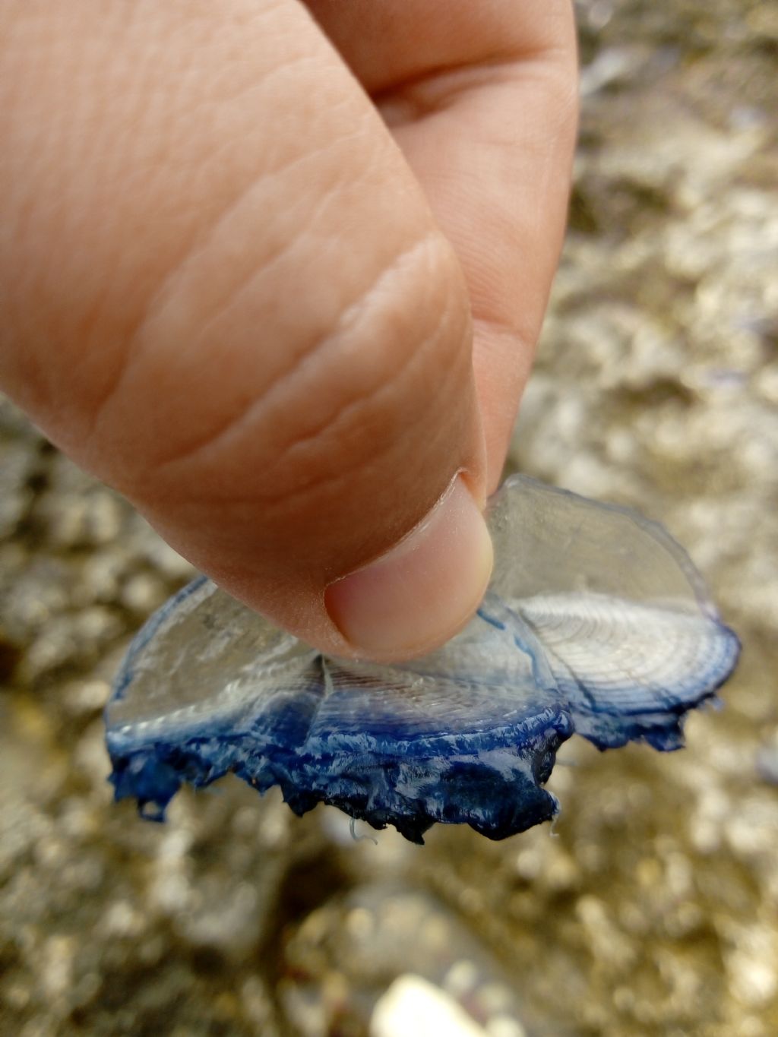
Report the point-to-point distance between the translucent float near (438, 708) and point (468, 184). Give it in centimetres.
4.8 centimeters.
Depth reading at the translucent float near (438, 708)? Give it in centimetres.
7.3 centimeters.
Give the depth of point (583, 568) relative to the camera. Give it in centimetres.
8.9 centimeters.
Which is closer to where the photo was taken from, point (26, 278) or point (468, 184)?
Point (26, 278).
